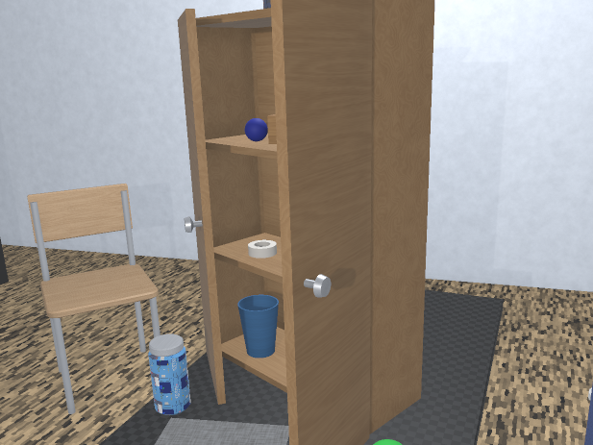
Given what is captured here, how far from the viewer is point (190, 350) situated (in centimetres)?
282.6

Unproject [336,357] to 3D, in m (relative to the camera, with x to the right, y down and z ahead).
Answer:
(0.056, 0.186, 0.781)

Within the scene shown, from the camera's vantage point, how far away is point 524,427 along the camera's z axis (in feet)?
7.05

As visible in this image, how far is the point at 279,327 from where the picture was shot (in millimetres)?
1293

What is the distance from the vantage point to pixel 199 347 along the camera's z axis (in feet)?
9.36

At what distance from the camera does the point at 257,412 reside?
1000 millimetres

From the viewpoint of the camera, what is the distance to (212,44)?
1082 mm

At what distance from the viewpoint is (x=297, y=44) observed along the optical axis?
0.61 metres

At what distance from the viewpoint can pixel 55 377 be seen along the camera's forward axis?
2619mm

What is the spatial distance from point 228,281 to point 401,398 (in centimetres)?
43.8

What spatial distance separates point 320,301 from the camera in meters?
0.72

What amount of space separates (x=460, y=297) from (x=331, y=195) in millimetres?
864

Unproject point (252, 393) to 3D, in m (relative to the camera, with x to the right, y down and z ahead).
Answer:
(-0.083, 0.321, 1.059)

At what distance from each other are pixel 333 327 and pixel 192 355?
7.070ft

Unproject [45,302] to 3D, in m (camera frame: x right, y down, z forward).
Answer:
(-1.018, 0.324, 2.304)
